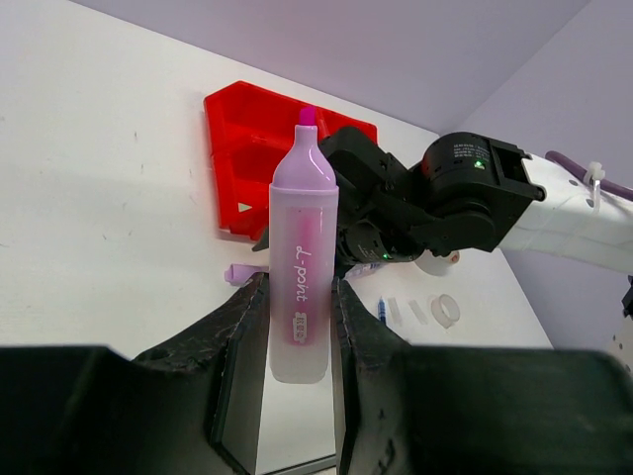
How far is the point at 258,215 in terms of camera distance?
19.16 inches

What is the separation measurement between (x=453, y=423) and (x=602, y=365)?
0.048 ft

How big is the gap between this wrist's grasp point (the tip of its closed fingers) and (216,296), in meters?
0.333

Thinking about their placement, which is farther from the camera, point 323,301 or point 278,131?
point 278,131

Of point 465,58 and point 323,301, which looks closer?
point 323,301

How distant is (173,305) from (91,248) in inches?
4.12

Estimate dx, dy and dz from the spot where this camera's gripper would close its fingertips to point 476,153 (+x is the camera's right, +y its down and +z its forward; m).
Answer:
(0.121, -0.079, 0.128)

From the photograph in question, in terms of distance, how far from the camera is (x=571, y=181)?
0.280 m

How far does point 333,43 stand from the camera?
2.534 feet

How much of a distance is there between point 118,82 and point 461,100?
81.5cm

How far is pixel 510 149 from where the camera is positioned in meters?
0.288

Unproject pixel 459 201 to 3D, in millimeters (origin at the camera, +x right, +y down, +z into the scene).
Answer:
(96, -27, 262)

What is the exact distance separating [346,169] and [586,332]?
78.1 centimetres

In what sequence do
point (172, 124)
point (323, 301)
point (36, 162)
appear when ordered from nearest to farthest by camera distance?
point (323, 301), point (36, 162), point (172, 124)

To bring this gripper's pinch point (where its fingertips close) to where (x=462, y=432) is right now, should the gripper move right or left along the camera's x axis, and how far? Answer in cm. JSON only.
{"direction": "right", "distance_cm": 1.7}

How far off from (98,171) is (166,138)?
0.117 meters

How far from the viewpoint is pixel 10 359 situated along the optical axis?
0.107 ft

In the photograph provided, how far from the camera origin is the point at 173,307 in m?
0.425

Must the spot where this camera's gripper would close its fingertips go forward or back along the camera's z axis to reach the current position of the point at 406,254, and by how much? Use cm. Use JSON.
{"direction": "forward", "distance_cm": 17.1}

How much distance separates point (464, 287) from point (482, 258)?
13.4cm

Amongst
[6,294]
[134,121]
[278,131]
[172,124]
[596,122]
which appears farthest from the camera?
[596,122]

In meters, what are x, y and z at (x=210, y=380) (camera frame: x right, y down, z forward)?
(-0.017, 0.023, 0.063)

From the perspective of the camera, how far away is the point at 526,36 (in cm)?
87.3

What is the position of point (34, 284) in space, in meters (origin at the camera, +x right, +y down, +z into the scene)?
(-0.268, 0.041, 0.364)

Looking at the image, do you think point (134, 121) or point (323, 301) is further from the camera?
point (134, 121)

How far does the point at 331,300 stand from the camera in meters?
0.126

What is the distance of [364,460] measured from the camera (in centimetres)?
6.3
